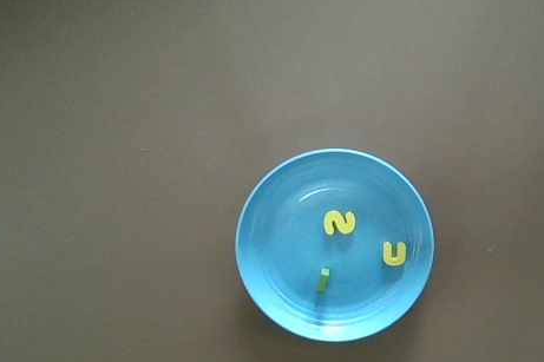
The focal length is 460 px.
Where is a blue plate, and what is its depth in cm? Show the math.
Position in the image: (286, 245)
Edges: (236, 245), (433, 245)
Span in pixels = 433 - 236 = 197 px
Physical span: about 19.6 cm
Distance = focal length * physical span / span in pixels = 460 * 19.6 / 197 = 45.8 cm
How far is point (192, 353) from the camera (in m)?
0.501
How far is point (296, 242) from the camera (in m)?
0.473
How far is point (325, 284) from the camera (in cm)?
47.1
